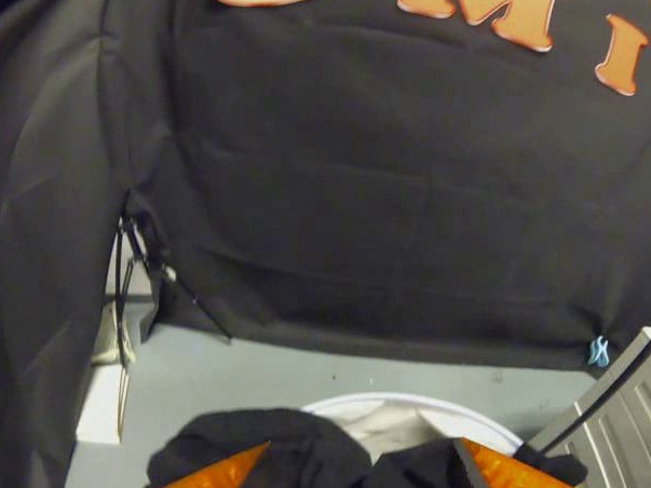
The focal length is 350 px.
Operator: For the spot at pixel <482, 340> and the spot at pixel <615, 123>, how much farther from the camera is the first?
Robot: 0.493 meters
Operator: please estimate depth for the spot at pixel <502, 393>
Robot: 0.950 meters
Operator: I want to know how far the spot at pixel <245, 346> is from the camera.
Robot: 1.014 meters
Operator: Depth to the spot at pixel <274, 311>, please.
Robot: 1.048 meters
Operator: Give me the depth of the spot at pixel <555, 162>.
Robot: 0.679 meters
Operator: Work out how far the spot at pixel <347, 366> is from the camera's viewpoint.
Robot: 0.997 meters
